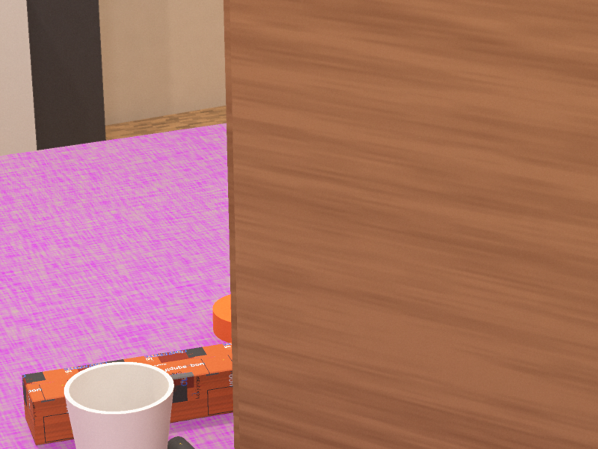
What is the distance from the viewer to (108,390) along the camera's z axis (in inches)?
45.02

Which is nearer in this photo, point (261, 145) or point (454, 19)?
point (454, 19)

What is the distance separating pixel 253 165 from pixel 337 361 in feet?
0.43

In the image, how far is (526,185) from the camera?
93.8cm

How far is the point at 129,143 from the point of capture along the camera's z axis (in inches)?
70.23

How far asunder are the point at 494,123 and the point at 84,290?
0.60m

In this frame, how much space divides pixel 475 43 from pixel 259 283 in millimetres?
224

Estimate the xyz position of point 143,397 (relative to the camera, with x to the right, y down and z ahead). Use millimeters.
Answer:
(-104, 116, 1144)

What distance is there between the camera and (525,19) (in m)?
0.91

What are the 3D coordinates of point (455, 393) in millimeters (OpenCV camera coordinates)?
(93, 101, 1010)

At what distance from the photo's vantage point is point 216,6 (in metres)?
4.53

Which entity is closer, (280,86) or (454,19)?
(454,19)

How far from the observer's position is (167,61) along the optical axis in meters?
4.52

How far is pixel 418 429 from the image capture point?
1033 millimetres

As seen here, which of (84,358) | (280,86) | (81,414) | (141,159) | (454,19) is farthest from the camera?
(141,159)

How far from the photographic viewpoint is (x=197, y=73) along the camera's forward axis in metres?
4.57

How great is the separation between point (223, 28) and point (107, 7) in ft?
1.12

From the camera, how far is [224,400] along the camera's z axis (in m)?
1.24

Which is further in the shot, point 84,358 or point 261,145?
point 84,358

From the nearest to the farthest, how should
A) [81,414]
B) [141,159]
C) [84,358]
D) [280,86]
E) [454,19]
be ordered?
[454,19], [280,86], [81,414], [84,358], [141,159]

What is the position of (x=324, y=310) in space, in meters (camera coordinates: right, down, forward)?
(0.015, 0.052, 1.038)

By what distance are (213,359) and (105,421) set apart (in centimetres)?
17.9

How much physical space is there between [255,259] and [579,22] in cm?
26.9
